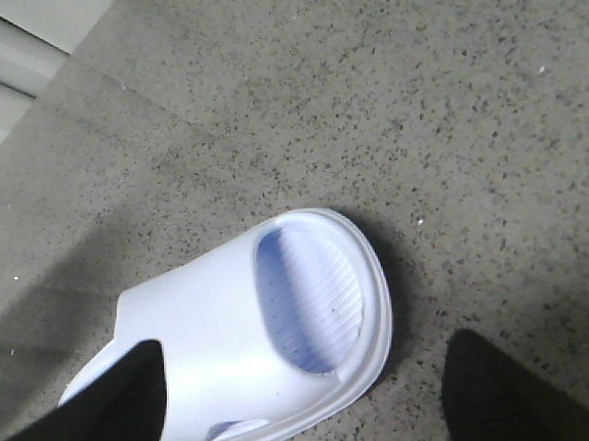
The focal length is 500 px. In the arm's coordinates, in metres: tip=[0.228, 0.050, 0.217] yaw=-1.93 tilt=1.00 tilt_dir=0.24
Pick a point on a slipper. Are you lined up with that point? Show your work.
Slipper: at (272, 326)
Going straight down, the gripper lands at: (481, 396)
Gap right in the image ≈ -0.065 m
Gap up in the image ≈ 0.030 m
Image right, in the arm's axes = (cos(yaw), sin(yaw)) = (cos(-1.93), sin(-1.93)) = (-0.352, -0.936)
Image up, in the arm's axes = (-sin(yaw), cos(yaw)) = (0.936, -0.352)
Move = gap right × image right + gap up × image up = -0.065 × (-0.352, -0.936) + 0.030 × (0.936, -0.352) = (0.051, 0.050) m
Target = tip + move = (0.228, 0.050) + (0.051, 0.050) = (0.279, 0.100) m
Length of the move = √(0.051² + 0.050²) = 0.071 m
Lined up (within 0.02 m)? 0.071 ≥ 0.02, so no
